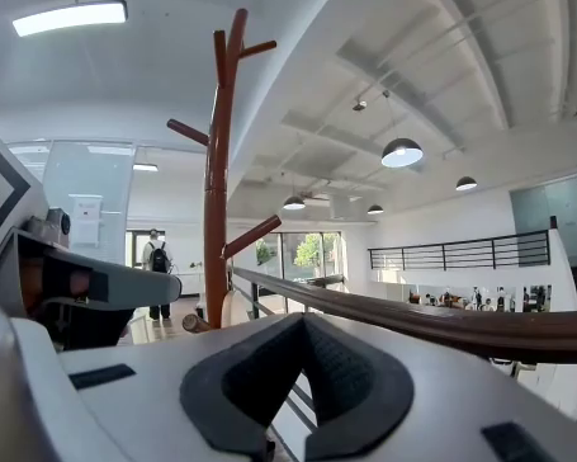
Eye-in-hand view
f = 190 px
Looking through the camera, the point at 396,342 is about 0.06 m away.
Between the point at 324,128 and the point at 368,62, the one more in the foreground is the point at 368,62.
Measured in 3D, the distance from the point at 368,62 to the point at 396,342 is 3.35 m.
